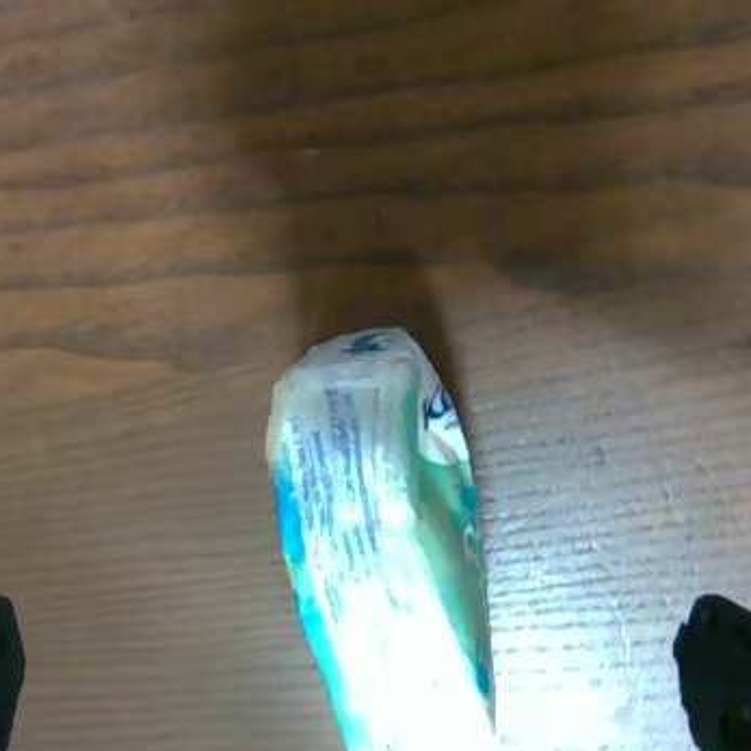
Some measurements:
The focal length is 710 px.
(1) How much reach is still needed along the approach axis to get level with the green packet seen at (364, 440)?
A: 121 millimetres B: 29 millimetres C: 59 millimetres
Solution: B
(2) how far up or down should you move the gripper, in its own frame, to line up on the green packet seen at (364, 440)?
Solution: Up by 14 millimetres
(3) Exercise: find the lateral displacement from the fingertips to the green packet seen at (364, 440).
Solution: Right by 4 millimetres
